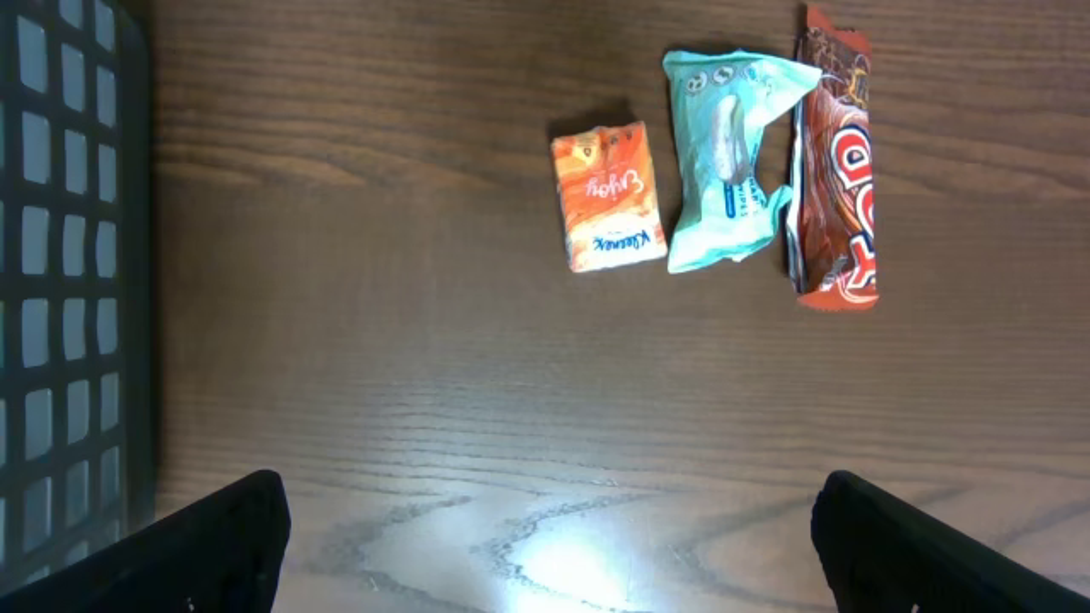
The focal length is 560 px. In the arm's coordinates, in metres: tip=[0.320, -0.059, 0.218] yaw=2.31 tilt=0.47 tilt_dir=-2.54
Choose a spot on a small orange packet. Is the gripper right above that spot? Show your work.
Small orange packet: at (600, 155)
Going straight down, the gripper lands at: (520, 368)
Error right in the picture ≈ 0.041 m
Error up in the picture ≈ 0.117 m
Picture right, in the arm's axes = (cos(yaw), sin(yaw)) = (cos(2.31), sin(2.31)) = (-0.674, 0.739)
Picture up, in the arm's axes = (-sin(yaw), cos(yaw)) = (-0.739, -0.674)
Move = error right × picture right + error up × picture up = 0.041 × (-0.674, 0.739) + 0.117 × (-0.739, -0.674) = (-0.114, -0.049) m
New position = tip + move = (0.320, -0.059) + (-0.114, -0.049) = (0.206, -0.108) m
Length of the move = √((-0.114)² + (-0.049)²) = 0.124 m
Lined up (within 0.02 m)? 0.124 ≥ 0.02, so no
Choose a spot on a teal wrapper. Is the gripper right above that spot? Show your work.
Teal wrapper: at (740, 87)
Going straight down, the gripper lands at: (520, 368)
Error right in the picture ≈ 0.110 m
Error up in the picture ≈ 0.150 m
Picture right, in the arm's axes = (cos(yaw), sin(yaw)) = (cos(2.31), sin(2.31)) = (-0.674, 0.739)
Picture up, in the arm's axes = (-sin(yaw), cos(yaw)) = (-0.739, -0.674)
Move = error right × picture right + error up × picture up = 0.110 × (-0.674, 0.739) + 0.150 × (-0.739, -0.674) = (-0.185, -0.020) m
New position = tip + move = (0.320, -0.059) + (-0.185, -0.020) = (0.135, -0.079) m
Length of the move = √((-0.185)² + (-0.020)²) = 0.186 m
Lined up (within 0.02 m)? 0.186 ≥ 0.02, so no
